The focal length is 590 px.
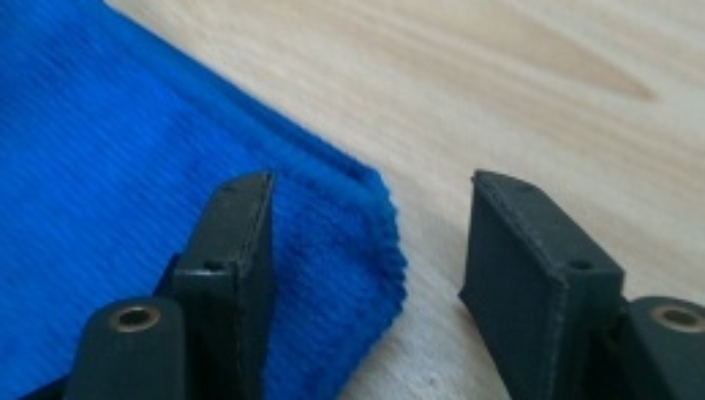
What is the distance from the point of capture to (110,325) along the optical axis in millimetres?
64

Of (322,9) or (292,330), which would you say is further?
(322,9)

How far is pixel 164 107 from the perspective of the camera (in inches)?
4.76

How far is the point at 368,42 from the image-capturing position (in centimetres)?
14.3

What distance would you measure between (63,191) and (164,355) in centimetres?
6.5

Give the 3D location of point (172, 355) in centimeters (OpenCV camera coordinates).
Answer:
(-1.8, 1.6, 6.0)

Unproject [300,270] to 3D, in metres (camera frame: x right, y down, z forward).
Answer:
(-0.009, 0.012, 0.098)

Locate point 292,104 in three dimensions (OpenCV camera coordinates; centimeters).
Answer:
(-1.4, -2.2, 13.6)

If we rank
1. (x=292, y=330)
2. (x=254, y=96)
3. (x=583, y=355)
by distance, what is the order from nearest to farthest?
(x=583, y=355), (x=292, y=330), (x=254, y=96)

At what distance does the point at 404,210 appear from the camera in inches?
4.86

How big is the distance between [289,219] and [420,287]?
0.030 m

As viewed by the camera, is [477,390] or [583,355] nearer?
[583,355]

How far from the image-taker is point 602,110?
0.132 meters

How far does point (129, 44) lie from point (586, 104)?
0.104 metres

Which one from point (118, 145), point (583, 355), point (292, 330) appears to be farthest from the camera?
point (118, 145)

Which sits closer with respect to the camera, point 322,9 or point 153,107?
point 153,107

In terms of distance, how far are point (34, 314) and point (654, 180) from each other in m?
0.121

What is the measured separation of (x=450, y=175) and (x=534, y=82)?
3.1 centimetres

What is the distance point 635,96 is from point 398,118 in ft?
0.172

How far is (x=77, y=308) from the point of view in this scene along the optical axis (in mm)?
97

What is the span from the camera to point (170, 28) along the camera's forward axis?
5.84 inches

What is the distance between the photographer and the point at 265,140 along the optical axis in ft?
0.375

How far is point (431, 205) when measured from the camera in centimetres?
12.4
